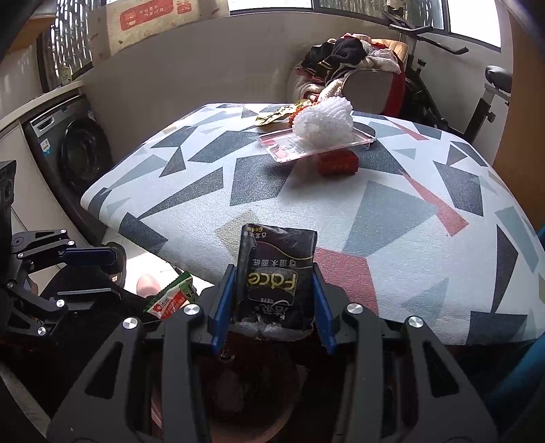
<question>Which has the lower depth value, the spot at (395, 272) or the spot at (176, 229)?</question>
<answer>The spot at (395, 272).</answer>
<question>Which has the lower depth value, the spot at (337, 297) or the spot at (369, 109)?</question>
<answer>The spot at (337, 297).</answer>
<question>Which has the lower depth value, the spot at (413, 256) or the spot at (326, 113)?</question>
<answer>The spot at (413, 256).</answer>
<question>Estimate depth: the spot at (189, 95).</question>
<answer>43.1 inches.</answer>
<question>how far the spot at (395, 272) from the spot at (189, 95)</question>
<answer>55.1 inches.</answer>
